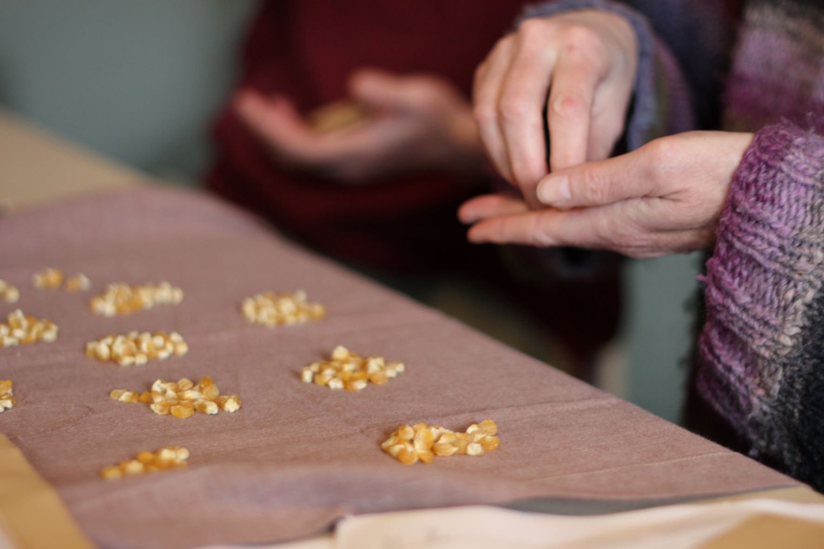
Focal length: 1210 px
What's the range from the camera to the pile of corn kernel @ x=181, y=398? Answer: approx. 791 mm
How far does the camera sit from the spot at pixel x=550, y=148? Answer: approx. 961 mm
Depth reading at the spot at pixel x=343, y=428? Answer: approx. 760 mm
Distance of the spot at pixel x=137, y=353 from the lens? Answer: approx. 865 mm
